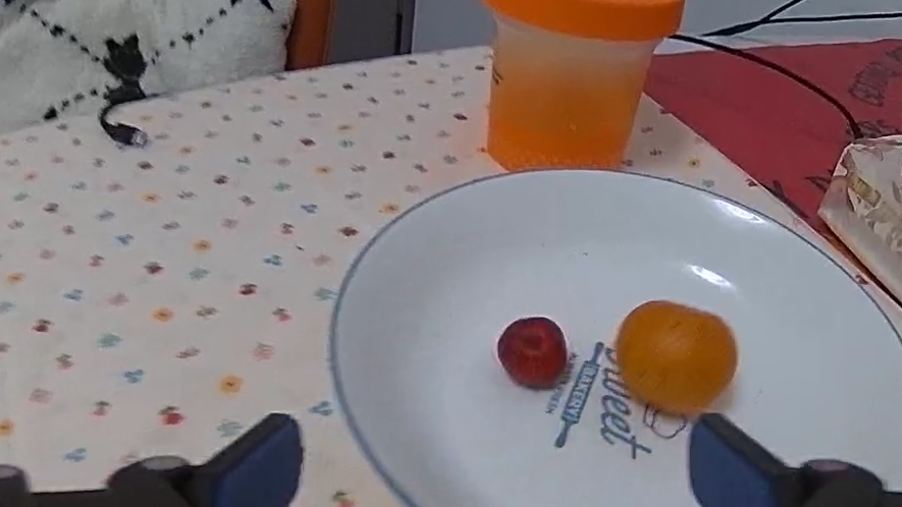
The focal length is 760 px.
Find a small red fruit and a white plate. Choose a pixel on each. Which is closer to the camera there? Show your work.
Small red fruit: pixel (531, 350), depth ≈ 25.3 cm
White plate: pixel (793, 268), depth ≈ 29.2 cm
Depths: 25.3 < 29.2
Closer to the camera: small red fruit
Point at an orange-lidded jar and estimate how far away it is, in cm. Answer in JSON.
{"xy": [575, 53], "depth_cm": 33.7}
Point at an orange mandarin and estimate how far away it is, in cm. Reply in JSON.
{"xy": [677, 353], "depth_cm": 23.9}
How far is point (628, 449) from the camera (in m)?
0.24
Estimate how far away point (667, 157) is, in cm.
41.3
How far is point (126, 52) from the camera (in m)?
0.66
